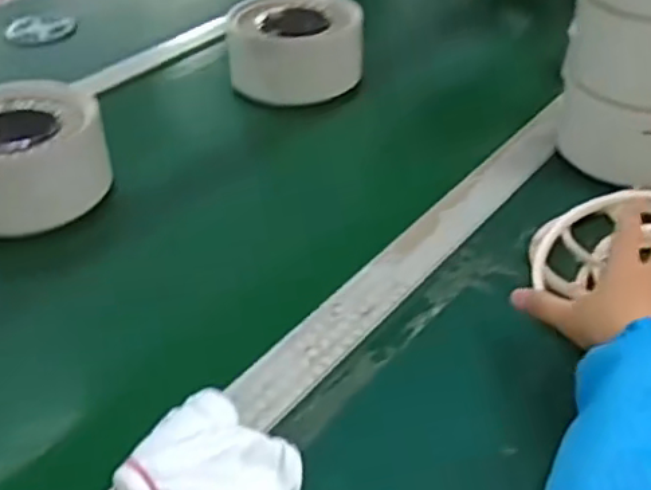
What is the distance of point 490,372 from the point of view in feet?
1.605

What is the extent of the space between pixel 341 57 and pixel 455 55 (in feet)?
0.914

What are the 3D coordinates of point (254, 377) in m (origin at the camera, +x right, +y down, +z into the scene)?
(-0.045, 0.085, 0.501)

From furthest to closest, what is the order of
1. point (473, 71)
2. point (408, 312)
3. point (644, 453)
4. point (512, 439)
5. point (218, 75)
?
point (473, 71)
point (218, 75)
point (408, 312)
point (512, 439)
point (644, 453)

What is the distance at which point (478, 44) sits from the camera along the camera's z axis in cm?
104.7

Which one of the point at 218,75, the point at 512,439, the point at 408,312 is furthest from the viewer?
the point at 218,75

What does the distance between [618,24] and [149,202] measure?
0.426 metres

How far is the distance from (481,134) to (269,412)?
648mm

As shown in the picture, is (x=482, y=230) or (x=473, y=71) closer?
(x=482, y=230)

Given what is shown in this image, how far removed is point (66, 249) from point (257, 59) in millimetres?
281

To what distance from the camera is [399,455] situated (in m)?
0.453

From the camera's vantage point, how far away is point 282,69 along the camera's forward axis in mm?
820

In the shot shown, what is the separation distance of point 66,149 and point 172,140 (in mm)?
168

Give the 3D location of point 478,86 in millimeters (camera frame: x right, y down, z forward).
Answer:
(198, -205, 1023)

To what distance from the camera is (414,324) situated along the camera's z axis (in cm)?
53.9

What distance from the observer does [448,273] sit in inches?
22.91

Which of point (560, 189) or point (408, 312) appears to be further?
point (560, 189)

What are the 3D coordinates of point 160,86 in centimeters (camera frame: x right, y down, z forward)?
(-18.2, -17.5, 86.6)

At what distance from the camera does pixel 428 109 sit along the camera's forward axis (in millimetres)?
1052

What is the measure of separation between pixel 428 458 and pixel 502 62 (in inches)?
26.62

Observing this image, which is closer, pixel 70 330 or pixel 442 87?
pixel 70 330

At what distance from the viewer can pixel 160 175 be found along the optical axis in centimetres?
75.3

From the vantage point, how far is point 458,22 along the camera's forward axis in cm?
122.2
